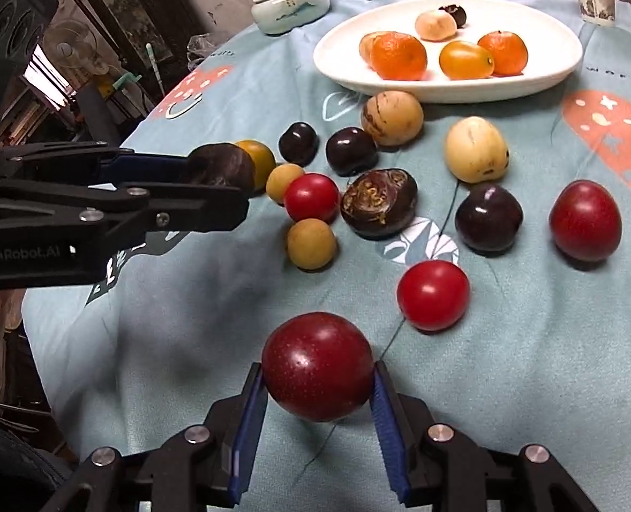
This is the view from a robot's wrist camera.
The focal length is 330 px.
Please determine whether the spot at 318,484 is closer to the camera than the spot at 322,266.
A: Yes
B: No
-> A
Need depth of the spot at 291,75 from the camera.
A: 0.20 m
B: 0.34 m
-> B
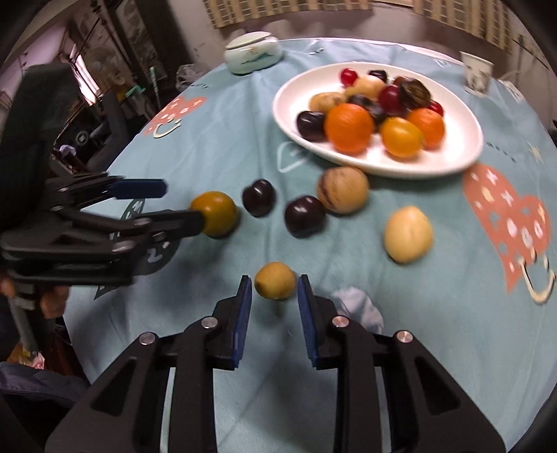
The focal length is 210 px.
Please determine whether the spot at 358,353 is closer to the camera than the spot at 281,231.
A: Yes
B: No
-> A
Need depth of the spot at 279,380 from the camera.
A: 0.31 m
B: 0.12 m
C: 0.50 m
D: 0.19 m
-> B
